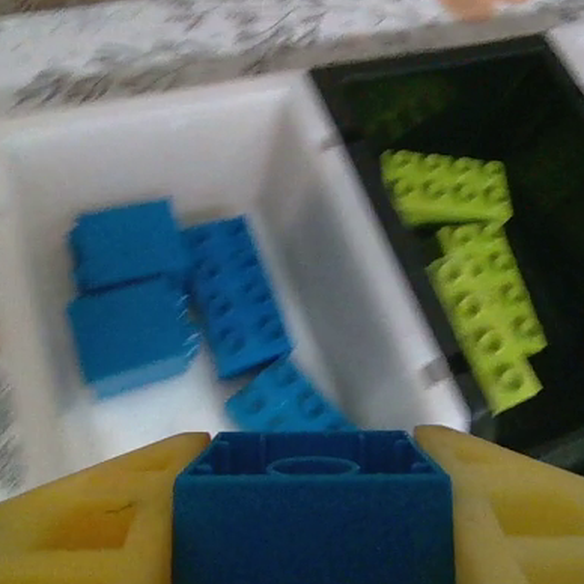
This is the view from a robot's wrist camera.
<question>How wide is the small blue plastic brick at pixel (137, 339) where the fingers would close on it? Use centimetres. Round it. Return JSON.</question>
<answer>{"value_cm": 4}</answer>
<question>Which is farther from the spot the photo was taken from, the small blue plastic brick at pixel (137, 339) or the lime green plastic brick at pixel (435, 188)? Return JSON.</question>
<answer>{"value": "lime green plastic brick"}</answer>
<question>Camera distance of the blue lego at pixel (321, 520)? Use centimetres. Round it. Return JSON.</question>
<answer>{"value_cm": 7}</answer>
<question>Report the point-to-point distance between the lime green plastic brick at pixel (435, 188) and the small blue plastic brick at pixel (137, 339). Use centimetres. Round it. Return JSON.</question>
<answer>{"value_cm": 15}</answer>
